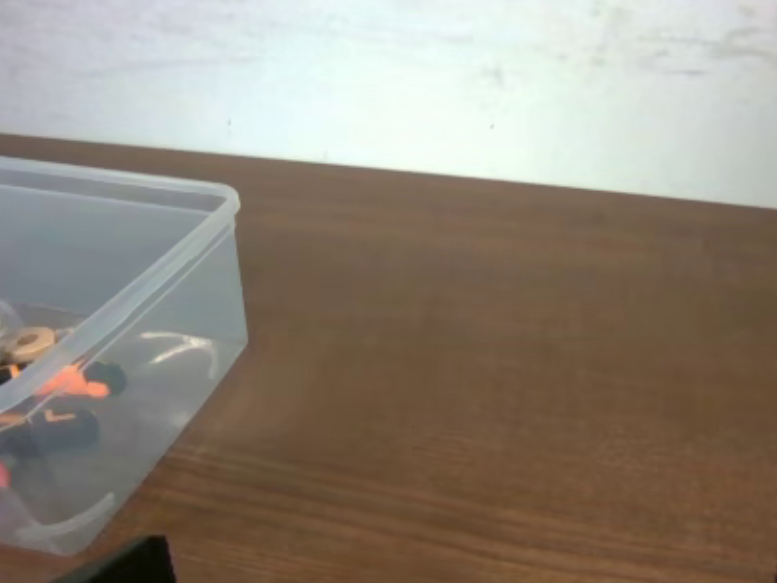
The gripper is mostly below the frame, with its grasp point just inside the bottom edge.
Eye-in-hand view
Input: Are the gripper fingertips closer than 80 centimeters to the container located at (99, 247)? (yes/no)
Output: yes
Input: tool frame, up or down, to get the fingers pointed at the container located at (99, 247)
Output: down
